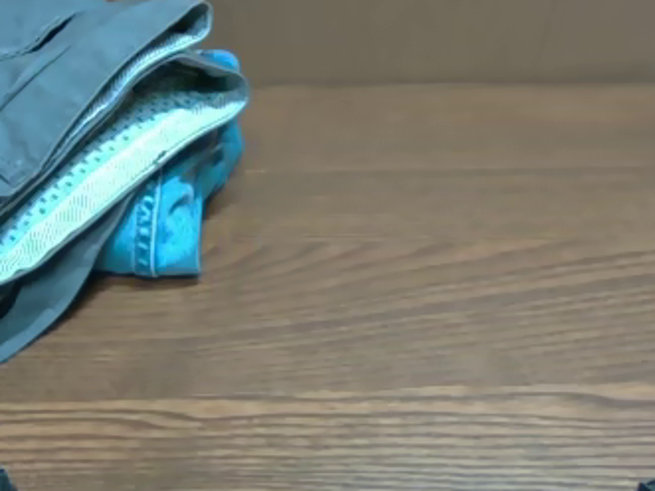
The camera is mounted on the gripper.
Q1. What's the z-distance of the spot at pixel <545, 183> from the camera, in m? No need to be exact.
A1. Depth: 0.48 meters.

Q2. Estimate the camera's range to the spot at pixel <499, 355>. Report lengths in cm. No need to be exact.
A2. Its depth is about 33 centimeters.

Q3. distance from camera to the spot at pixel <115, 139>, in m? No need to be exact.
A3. It's roughly 0.36 meters from the lens.

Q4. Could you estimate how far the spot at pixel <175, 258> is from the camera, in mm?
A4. Around 363 millimeters.

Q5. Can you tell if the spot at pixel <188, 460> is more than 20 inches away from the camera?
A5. no

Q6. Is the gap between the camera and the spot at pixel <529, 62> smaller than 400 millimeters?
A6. no

